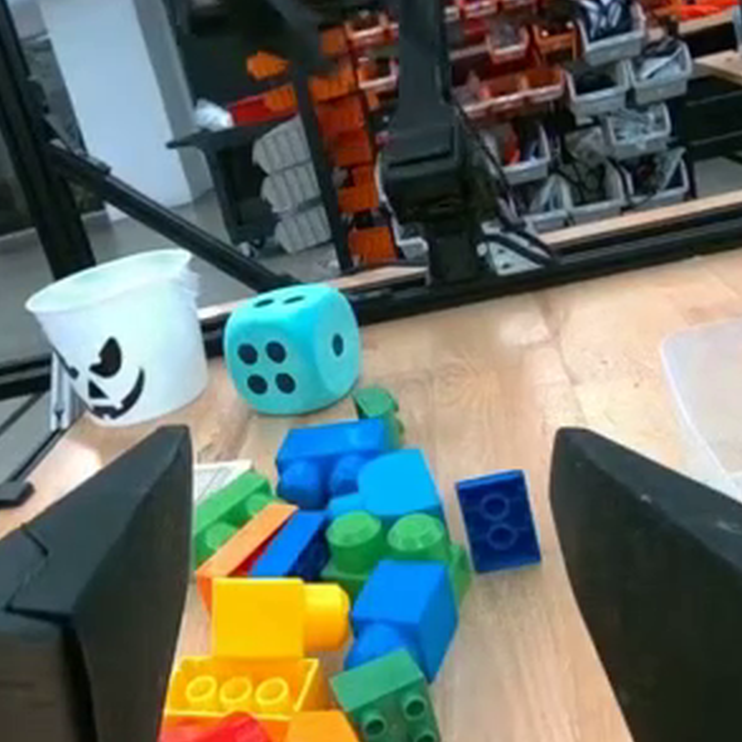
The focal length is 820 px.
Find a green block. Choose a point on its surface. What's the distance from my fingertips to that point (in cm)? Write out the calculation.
Where the fingertips would meet: pixel (386, 461), depth ~ 10.9 cm
Green block: pixel (379, 692), depth ~ 29.8 cm
Forward = object depth - fingertip depth = 29.8 - 10.9 = 18.9 cm
Right of the fingertips ~ 1.6 cm
Down from the fingertips ~ 11.7 cm
Straight-line distance = sqrt(forward**2 + right**2 + down**2) = sqrt(18.9**2 + 1.6**2 + 11.7**2) = 22.3 cm
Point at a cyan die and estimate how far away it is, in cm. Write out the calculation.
Position in the image: (288, 329)
Edge pixels: (225, 349), (359, 349)
Apparent size = 359 - 225 = 134 px
Real size ~ 10.5 cm
Depth = focal length * real size / apparent size = 820 * 10.5 / 134 = 64.3 cm
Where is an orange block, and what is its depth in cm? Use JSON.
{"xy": [238, 553], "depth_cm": 39.8}
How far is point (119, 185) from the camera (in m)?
0.782
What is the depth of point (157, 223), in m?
0.779
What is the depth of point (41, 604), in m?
0.061
